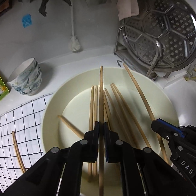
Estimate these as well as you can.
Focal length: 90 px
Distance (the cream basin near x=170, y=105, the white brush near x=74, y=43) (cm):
37.3
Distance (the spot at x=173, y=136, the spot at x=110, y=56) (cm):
40.9
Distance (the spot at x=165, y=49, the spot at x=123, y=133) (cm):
26.4
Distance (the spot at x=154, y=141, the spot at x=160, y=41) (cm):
28.0
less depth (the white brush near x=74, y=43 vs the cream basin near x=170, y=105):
cream basin
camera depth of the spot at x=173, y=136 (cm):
8.5
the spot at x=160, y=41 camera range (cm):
19.1
